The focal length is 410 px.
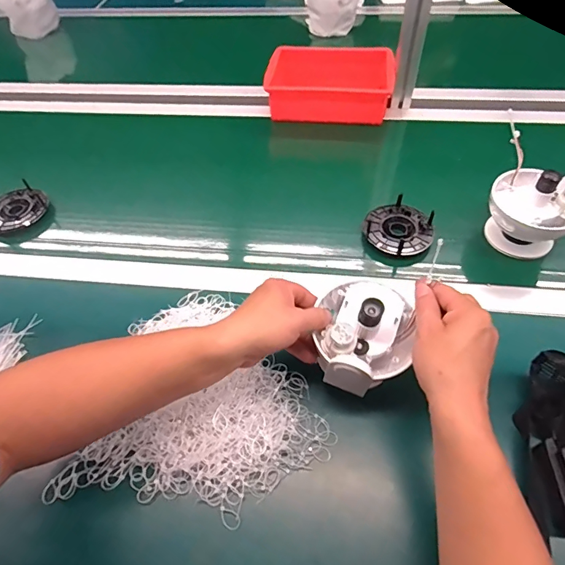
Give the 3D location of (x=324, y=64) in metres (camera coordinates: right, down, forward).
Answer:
(0.086, -0.448, 0.836)

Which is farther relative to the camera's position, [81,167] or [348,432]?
[81,167]

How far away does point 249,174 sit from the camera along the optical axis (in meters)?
0.970

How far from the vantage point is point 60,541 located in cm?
39.6

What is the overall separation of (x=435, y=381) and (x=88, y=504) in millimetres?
364

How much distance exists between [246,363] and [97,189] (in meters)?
0.747

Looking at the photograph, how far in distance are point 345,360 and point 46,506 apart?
1.102ft

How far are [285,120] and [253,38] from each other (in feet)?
1.779

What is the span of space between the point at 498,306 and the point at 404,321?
182mm

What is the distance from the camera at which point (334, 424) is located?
450mm

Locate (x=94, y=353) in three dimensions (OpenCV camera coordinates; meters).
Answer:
(-0.165, 0.062, 0.357)

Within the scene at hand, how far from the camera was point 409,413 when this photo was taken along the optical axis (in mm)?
446

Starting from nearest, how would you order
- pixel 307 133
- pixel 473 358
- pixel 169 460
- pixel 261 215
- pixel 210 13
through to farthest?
pixel 473 358, pixel 169 460, pixel 307 133, pixel 261 215, pixel 210 13

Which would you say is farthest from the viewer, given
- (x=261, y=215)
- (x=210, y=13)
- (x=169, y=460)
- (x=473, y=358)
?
(x=210, y=13)

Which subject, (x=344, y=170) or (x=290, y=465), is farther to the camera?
(x=344, y=170)

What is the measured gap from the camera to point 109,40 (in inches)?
47.39

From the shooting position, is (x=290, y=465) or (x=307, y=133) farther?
(x=307, y=133)

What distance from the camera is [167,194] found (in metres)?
1.002

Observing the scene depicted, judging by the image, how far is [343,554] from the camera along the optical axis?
387 mm

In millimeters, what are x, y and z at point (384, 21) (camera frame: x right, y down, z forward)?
(287, -731, 1140)

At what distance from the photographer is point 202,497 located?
0.411m

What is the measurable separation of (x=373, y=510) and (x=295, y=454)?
9.1 centimetres

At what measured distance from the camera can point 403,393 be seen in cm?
45.7
